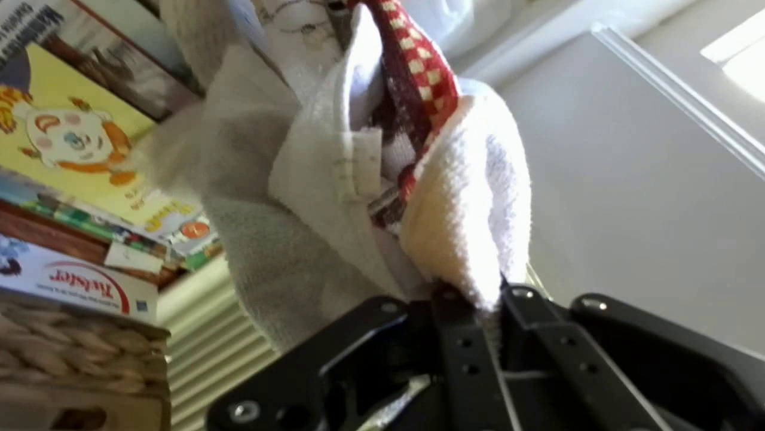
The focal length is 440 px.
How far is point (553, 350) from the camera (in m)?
0.095
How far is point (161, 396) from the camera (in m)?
0.415
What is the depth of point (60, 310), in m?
0.383
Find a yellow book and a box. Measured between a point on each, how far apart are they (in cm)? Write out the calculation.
Yellow book: pixel (84, 137), depth ≈ 33.6 cm
Box: pixel (84, 278), depth ≈ 41.7 cm
Offset in the image plane ≈ 13.2 cm
Depth offset = 41.7 - 33.6 = 8.1 cm
Straight-line distance = √(offset in the image plane² + depth offset²) = √(13.2² + 8.1²) = 15.5 cm
